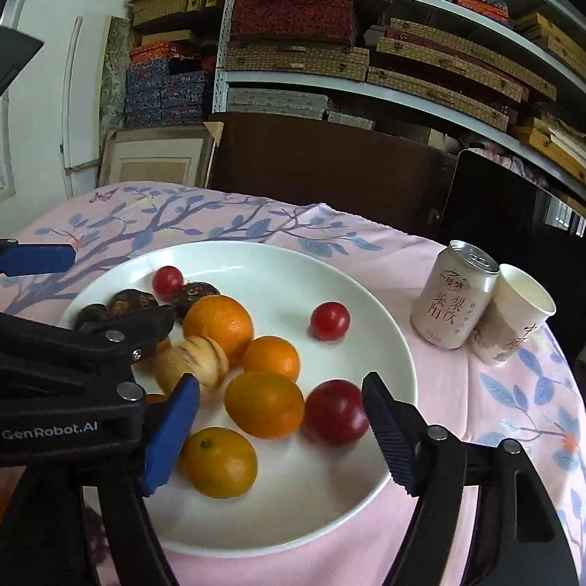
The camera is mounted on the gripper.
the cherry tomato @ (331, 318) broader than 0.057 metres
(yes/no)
no
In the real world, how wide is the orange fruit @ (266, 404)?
about 0.039 metres
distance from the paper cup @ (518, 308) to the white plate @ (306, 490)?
about 0.215 metres
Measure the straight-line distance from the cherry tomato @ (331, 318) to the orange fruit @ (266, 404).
about 0.102 metres
